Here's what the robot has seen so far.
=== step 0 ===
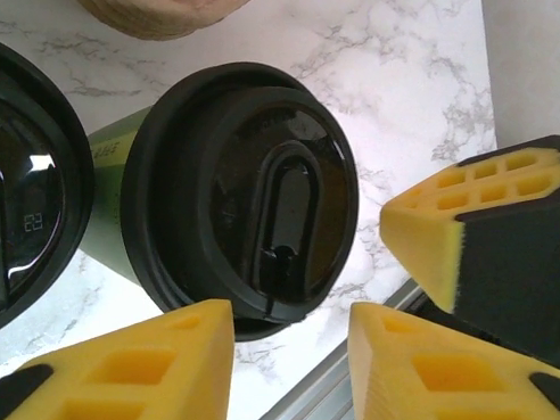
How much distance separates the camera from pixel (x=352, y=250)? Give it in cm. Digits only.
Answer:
36.5
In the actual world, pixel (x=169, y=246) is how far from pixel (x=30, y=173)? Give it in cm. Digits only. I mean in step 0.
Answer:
4.1
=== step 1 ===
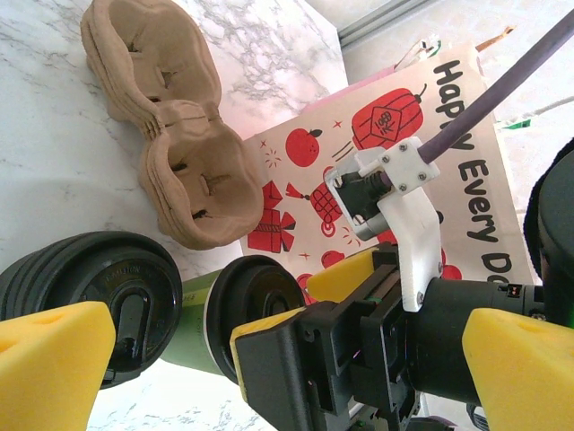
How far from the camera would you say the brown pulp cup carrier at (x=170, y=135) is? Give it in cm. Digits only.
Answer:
28.1
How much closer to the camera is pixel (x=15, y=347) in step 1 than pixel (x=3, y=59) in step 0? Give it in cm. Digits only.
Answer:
4.6
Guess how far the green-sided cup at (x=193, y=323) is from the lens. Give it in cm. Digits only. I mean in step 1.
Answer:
22.8
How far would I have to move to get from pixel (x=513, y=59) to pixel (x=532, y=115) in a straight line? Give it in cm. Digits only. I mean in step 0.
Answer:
8.1
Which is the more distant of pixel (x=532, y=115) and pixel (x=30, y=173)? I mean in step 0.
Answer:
pixel (x=532, y=115)
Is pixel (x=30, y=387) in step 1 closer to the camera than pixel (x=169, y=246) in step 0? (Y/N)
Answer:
Y
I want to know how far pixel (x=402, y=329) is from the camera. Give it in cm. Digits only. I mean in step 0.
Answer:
7.9
